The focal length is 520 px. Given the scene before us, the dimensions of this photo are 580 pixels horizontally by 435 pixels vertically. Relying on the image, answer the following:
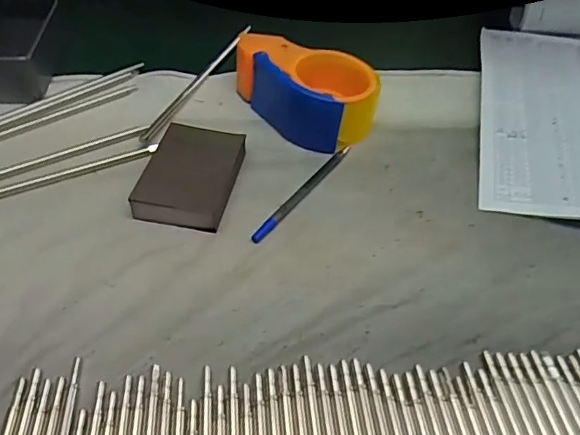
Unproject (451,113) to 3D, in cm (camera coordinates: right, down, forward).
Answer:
(16.0, -10.3, 51.9)

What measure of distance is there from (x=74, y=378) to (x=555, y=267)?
34.7cm

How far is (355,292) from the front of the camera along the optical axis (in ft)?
1.22

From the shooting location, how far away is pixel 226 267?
1.254 feet

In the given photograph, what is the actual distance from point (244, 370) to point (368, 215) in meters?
0.17

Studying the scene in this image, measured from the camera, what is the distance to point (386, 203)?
43.7 cm

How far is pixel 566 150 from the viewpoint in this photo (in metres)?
0.47

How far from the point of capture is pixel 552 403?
32.1cm

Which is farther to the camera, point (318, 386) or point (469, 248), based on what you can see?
point (469, 248)

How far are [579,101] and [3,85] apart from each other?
22.07 inches

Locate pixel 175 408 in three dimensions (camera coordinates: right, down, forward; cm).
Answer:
(-6.8, 11.4, 30.6)

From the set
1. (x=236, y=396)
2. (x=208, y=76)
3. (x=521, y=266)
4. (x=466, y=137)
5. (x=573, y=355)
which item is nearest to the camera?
(x=236, y=396)

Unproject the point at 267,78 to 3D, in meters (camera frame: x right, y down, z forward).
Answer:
(-0.021, -0.129, 0.480)

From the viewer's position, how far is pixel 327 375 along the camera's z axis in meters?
0.33

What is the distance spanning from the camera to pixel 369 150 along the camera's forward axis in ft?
1.58

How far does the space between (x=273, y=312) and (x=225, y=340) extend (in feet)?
0.13

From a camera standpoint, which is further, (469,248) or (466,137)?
(466,137)

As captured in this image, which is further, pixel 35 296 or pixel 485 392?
pixel 35 296

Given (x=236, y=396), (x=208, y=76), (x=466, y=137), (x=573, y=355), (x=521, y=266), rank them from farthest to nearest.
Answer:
(x=208, y=76) → (x=466, y=137) → (x=521, y=266) → (x=573, y=355) → (x=236, y=396)

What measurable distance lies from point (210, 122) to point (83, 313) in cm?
22.6

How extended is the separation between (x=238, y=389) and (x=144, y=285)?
0.10 metres

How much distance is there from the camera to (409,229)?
0.42m

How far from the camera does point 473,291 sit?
37.6cm
